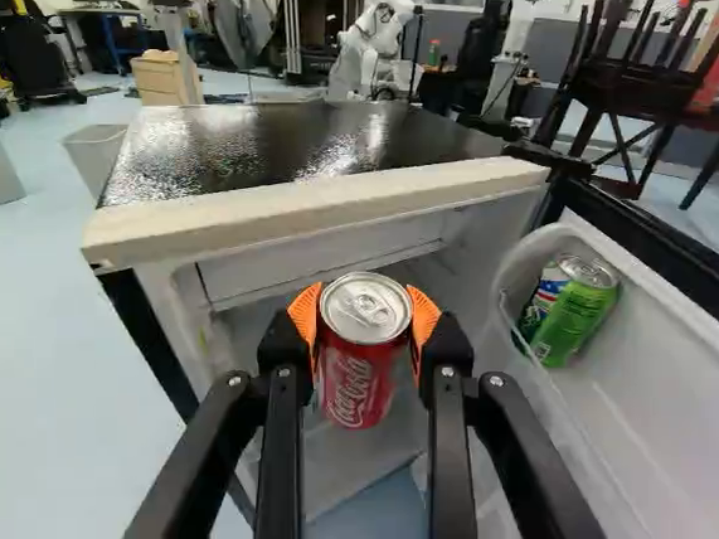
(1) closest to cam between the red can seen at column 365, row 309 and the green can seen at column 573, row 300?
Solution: The red can
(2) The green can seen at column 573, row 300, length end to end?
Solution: 11.0 centimeters
